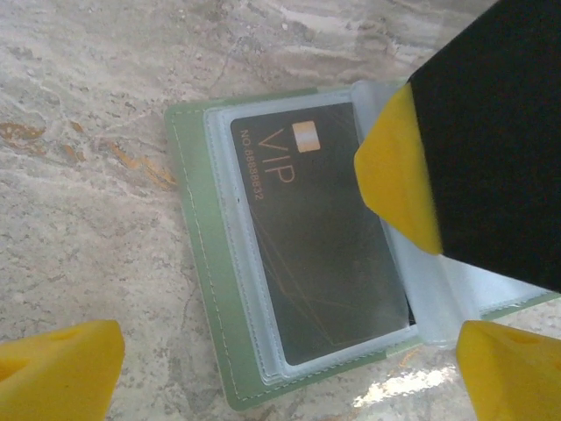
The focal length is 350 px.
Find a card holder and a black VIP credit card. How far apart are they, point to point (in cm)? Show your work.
Card holder: at (363, 297), depth ~ 12.5 cm
Black VIP credit card: at (334, 284), depth ~ 12.2 cm
Offset in the image plane ~ 1.2 cm
Depth offset = 12.5 - 12.2 = 0.3 cm
Distance = sqrt(offset in the image plane**2 + depth offset**2) = sqrt(1.2**2 + 0.3**2) = 1.2 cm
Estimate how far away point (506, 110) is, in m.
0.054
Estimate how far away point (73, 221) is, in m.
0.116
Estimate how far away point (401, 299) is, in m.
0.128
